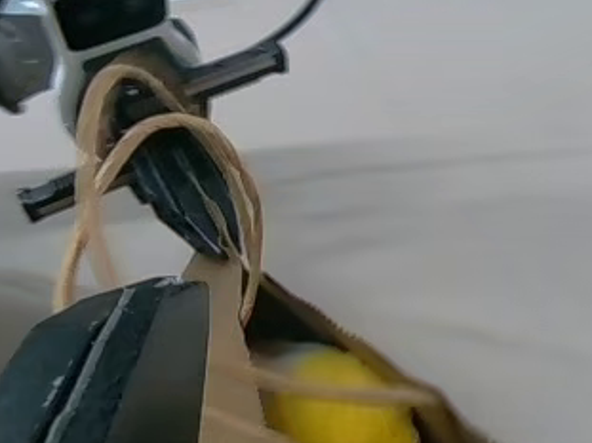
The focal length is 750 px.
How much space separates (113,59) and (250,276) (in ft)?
0.327

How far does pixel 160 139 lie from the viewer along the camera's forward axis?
29.9cm

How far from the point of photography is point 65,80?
29.6 cm

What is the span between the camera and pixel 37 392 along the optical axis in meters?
0.068

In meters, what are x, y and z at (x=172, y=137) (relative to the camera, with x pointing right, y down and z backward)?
(-0.048, -0.033, -0.299)

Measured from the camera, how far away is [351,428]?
0.260m

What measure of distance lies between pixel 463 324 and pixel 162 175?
18.1 centimetres

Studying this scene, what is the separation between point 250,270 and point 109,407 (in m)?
0.206

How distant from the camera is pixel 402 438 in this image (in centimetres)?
26.3

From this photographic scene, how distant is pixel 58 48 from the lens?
289mm

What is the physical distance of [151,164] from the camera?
0.295m

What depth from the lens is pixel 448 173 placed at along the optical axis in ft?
1.595

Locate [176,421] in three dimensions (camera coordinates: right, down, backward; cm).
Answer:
(-1.3, 2.2, -8.5)

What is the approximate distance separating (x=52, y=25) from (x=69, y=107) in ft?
0.114

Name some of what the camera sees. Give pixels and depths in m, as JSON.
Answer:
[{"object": "egg-shaped plush", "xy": [337, 434], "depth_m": 0.259}]
